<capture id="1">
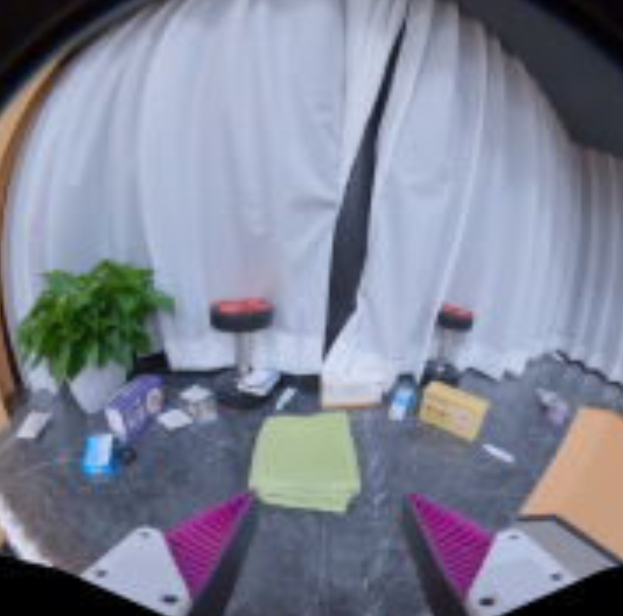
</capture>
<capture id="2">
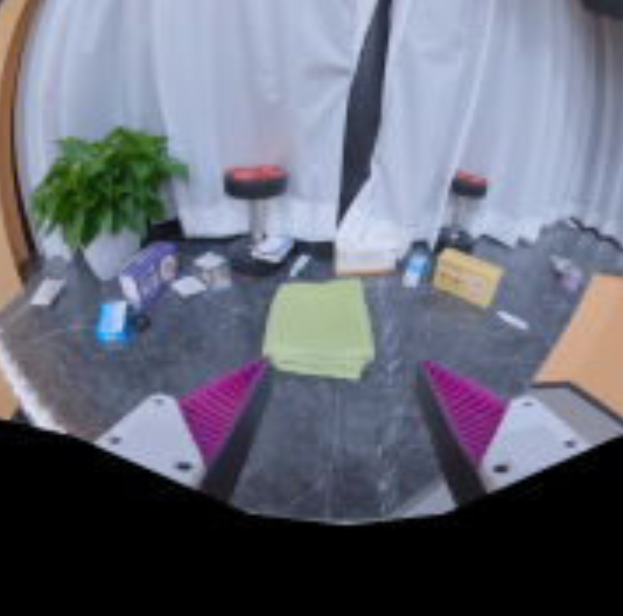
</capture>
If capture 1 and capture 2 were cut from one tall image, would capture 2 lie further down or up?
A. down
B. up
A
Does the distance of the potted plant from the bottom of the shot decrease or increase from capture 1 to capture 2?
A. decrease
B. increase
B
